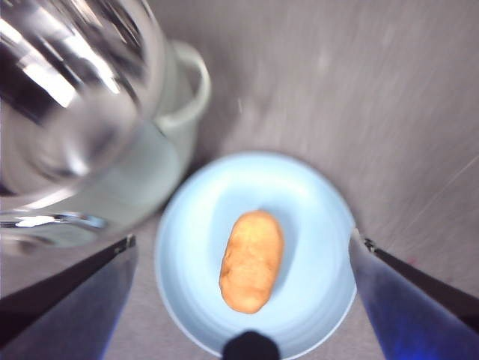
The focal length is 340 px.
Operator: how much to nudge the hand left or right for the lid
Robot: For the lid: 21.0 cm left.
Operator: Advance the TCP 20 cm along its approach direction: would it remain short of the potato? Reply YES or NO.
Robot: NO.
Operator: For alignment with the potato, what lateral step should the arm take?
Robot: My estimate is 0.6 cm right.
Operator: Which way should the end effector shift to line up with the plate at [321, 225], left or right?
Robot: Hmm, right.
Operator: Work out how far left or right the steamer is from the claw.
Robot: Just about 8.4 cm left.
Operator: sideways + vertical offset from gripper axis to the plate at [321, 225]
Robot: It's 8.0 cm right and 10.1 cm down.
